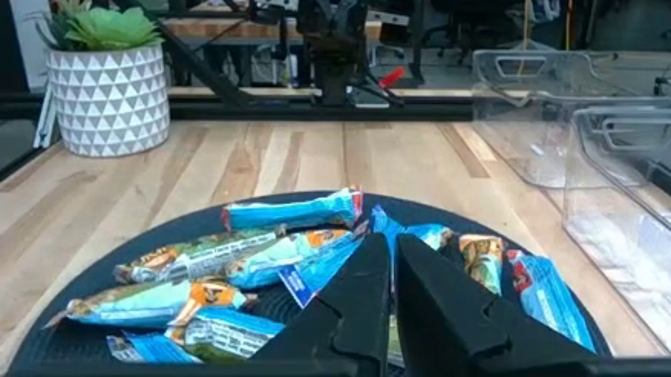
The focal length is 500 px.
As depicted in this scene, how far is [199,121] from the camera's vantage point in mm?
738

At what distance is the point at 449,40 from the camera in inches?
196.02

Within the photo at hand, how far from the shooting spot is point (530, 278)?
0.359m

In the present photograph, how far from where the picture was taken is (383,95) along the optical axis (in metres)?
0.767

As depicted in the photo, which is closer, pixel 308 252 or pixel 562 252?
pixel 308 252

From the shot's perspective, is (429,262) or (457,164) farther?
(457,164)

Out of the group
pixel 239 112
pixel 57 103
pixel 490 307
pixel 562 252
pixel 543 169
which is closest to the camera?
pixel 490 307

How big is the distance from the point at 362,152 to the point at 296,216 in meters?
0.219

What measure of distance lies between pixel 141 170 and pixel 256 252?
0.859 ft

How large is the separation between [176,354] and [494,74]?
1.771ft

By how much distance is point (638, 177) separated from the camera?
0.557 metres

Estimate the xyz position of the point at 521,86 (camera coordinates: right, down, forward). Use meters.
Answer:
(0.257, -0.140, 0.672)

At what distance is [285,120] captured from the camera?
2.455 ft

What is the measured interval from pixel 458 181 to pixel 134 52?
400 millimetres

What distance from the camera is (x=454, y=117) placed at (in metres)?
0.753

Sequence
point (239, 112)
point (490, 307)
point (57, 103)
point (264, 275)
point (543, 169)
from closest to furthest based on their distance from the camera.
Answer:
point (490, 307), point (264, 275), point (543, 169), point (57, 103), point (239, 112)

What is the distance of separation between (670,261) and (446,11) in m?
4.590

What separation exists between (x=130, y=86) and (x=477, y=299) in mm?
591

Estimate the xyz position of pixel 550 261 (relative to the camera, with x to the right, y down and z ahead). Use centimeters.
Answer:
(16.4, 5.5, 37.4)

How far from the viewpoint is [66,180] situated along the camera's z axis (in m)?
0.550

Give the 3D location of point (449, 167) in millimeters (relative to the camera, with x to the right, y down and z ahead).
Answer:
(136, -25, 589)

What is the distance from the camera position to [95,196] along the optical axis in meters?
0.516

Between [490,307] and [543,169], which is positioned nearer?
[490,307]
